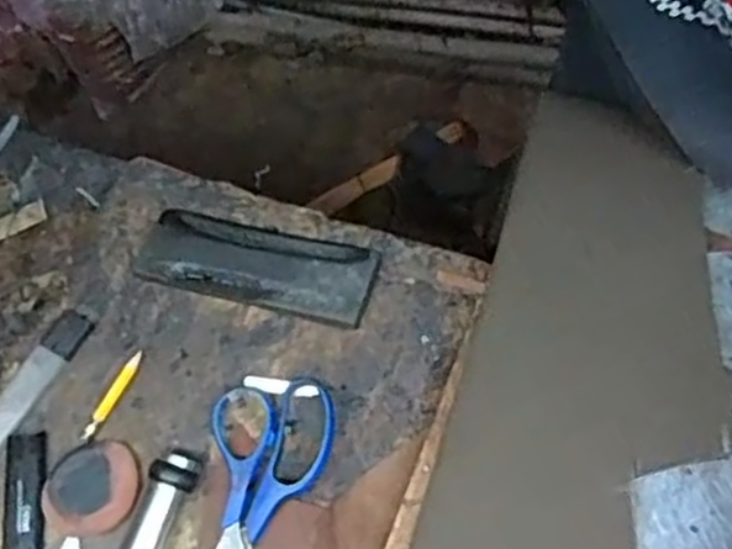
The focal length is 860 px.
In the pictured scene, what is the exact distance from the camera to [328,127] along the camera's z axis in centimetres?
170.2

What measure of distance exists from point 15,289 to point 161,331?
0.391 feet

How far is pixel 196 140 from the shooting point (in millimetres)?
1687

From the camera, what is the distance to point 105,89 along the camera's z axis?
1622 mm

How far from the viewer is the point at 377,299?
54.0 cm

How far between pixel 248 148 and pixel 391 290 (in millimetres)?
1204

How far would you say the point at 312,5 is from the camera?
5.506 feet

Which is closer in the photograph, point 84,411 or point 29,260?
point 84,411

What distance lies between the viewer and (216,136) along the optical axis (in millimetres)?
1692

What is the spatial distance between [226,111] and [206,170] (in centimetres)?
12.4

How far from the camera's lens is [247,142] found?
1.696 metres

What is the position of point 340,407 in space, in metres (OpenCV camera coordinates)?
(-0.015, 0.080, 0.511)

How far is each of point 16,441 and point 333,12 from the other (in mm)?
1324

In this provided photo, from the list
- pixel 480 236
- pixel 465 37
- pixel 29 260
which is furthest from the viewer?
pixel 465 37

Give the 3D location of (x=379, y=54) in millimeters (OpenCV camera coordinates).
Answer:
(27, -435, 1693)

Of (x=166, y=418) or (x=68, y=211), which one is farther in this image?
(x=68, y=211)

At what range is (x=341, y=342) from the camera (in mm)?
530

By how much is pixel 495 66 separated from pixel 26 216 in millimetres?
1223

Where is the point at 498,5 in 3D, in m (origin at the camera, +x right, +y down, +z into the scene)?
(0.256, -0.521, 1.654)

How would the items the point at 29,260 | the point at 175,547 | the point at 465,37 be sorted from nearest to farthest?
the point at 175,547 < the point at 29,260 < the point at 465,37

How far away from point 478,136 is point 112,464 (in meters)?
1.219

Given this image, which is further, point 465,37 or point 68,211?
point 465,37

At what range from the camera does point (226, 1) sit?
1.646 metres
